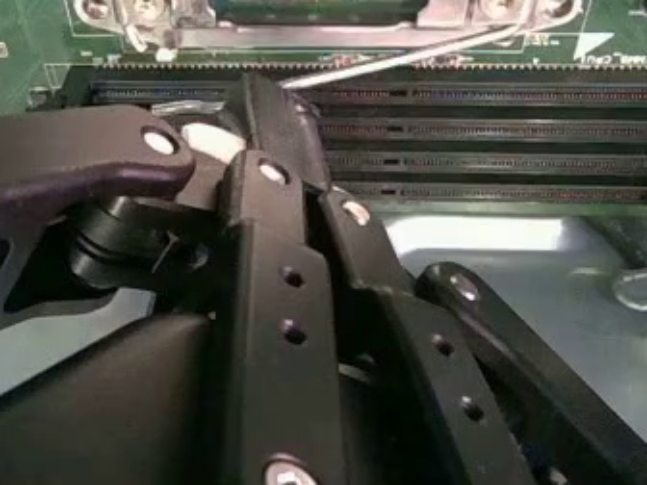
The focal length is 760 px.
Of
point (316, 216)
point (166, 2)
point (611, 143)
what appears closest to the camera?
point (316, 216)

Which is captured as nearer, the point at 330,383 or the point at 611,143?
the point at 330,383

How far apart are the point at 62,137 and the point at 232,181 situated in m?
0.027

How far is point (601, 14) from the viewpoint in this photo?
0.160 meters

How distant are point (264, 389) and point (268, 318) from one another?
0.038ft

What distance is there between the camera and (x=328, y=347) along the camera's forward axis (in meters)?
0.086

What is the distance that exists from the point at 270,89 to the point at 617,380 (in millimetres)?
102

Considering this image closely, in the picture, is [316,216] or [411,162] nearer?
[316,216]

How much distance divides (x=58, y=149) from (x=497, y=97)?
0.109 m

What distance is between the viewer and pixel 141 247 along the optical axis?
0.109 m

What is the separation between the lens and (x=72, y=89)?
0.540 feet

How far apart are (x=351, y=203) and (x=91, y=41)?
0.246 ft

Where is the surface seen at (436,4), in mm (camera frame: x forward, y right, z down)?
(150, 22, -47)

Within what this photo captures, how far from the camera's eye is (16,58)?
0.166 meters

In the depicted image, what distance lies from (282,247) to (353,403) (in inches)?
0.82

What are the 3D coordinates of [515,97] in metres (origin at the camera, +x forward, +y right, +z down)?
(0.172, 0.042, -0.032)

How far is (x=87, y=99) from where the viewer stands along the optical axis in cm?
16.7

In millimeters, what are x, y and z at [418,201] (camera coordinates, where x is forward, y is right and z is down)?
(200, 24, -11)

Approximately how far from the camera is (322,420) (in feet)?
0.246

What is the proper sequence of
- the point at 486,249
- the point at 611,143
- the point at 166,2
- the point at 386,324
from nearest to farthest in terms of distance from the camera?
the point at 386,324 → the point at 166,2 → the point at 611,143 → the point at 486,249

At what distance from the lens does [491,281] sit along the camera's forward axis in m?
0.199

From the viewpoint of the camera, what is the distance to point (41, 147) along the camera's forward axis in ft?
0.304

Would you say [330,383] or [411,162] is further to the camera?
[411,162]
